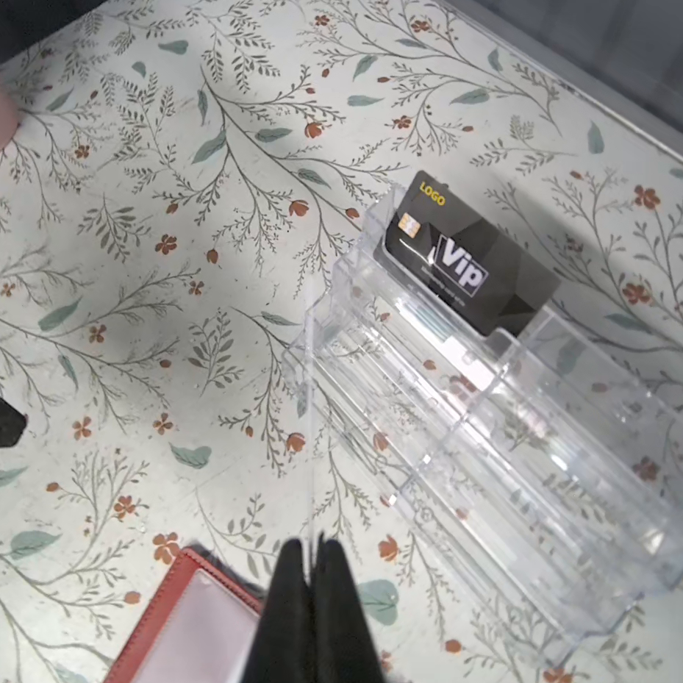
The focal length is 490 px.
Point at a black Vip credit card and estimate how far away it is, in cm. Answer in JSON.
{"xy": [460, 255], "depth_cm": 24.7}
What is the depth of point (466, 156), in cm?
39.0
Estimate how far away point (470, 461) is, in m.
0.296
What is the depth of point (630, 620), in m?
0.258
